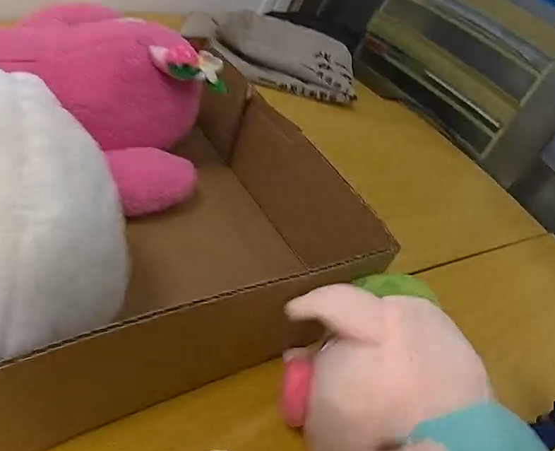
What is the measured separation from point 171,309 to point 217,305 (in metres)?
0.02

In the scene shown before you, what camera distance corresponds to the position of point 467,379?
18.3 centimetres

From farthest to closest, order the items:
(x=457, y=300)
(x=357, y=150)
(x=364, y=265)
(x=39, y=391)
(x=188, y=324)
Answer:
(x=357, y=150) > (x=457, y=300) > (x=364, y=265) > (x=188, y=324) > (x=39, y=391)

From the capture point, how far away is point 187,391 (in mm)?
232

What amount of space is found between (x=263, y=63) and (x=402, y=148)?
0.25 metres

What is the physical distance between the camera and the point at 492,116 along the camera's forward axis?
712 mm

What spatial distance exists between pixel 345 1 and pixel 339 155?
2.049 feet

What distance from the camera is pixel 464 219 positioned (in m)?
0.53

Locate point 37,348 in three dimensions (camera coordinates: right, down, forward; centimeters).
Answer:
(-10.1, 4.2, 15.6)

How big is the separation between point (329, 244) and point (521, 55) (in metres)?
0.61

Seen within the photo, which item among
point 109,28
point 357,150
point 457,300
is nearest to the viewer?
point 109,28

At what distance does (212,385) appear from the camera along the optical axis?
0.24 meters

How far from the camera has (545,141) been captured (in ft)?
2.10

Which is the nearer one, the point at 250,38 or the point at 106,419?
the point at 106,419

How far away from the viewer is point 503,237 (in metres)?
0.54

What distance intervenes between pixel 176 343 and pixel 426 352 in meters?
0.12

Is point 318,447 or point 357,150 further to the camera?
point 357,150

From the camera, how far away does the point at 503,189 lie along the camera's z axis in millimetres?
709

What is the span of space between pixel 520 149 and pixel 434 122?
18.4 cm

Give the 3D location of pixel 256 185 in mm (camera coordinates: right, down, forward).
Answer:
(-19, -35, 380)

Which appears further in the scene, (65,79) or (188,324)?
(65,79)

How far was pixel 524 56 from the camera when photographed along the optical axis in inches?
25.46

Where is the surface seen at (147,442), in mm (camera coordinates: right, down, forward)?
(-74, 108, 203)
